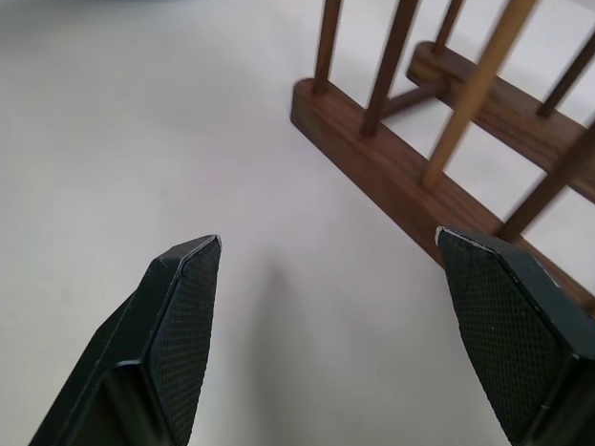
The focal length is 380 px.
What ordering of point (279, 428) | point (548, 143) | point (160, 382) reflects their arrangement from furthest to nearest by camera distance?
1. point (548, 143)
2. point (279, 428)
3. point (160, 382)

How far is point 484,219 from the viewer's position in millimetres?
154

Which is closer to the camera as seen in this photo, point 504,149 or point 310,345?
point 310,345

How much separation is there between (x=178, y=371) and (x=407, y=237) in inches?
4.76

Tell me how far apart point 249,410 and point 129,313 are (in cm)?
6.6

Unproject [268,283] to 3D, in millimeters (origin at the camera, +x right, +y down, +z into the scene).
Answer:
(-11, 22, 141)

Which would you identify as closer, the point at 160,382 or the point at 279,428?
the point at 160,382

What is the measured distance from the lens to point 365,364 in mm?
124

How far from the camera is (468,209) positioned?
6.12 inches

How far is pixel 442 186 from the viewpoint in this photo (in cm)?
16.2

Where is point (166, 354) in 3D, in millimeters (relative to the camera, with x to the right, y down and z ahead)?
(-22, 22, 63)

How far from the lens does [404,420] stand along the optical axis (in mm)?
110

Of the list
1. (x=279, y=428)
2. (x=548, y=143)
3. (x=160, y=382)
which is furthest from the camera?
(x=548, y=143)

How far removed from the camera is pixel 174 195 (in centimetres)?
16.1

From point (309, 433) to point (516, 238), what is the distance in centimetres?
10.1

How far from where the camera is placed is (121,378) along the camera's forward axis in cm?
5.6

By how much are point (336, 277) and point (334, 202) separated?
40mm

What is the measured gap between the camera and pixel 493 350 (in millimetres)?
74

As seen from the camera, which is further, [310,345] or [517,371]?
[310,345]

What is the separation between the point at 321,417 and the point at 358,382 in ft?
0.053

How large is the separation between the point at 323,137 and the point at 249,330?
0.340 ft

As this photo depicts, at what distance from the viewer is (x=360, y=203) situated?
174 mm

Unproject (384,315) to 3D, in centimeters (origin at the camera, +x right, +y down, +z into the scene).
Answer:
(3.1, 3.4, 13.7)
